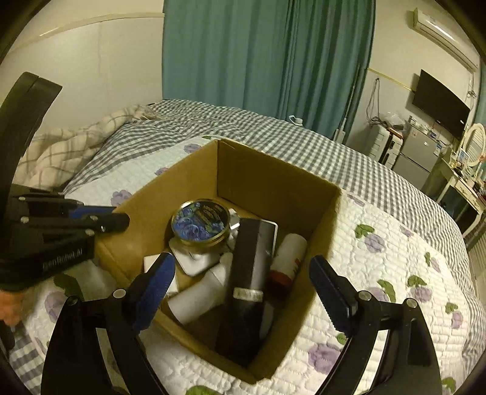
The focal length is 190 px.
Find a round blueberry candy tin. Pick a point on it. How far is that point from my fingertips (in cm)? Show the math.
Where the fingertips would meet: at (244, 255), depth ≈ 12.9 cm
Round blueberry candy tin: at (201, 222), depth ≈ 22.6 cm
Ahead = object depth - fingertip depth = 22.6 - 12.9 = 9.7 cm
Right of the fingertips ≈ -5.2 cm
Down from the fingertips ≈ -1.3 cm
Total distance = √(ahead² + right² + down²) = √(9.7² + (-5.2)² + (-1.3)²) = 11.1 cm
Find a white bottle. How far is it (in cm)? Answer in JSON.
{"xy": [205, 295], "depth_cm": 17.9}
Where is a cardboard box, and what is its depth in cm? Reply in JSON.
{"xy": [250, 181], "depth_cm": 27.6}
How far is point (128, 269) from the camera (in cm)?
18.6
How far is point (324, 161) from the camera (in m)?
0.44
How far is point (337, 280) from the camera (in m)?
0.08
